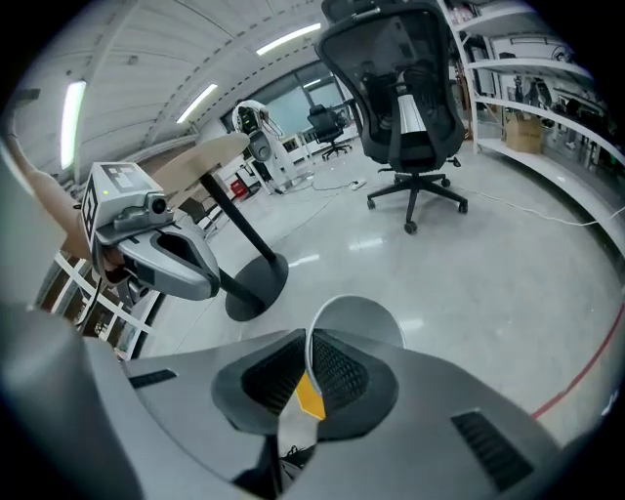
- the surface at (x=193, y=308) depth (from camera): 1.26 metres
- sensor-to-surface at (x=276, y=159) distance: 1.96 metres
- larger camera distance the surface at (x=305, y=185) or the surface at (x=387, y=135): the surface at (x=305, y=185)
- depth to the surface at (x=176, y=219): 2.41 metres
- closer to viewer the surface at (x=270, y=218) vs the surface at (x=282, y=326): the surface at (x=282, y=326)
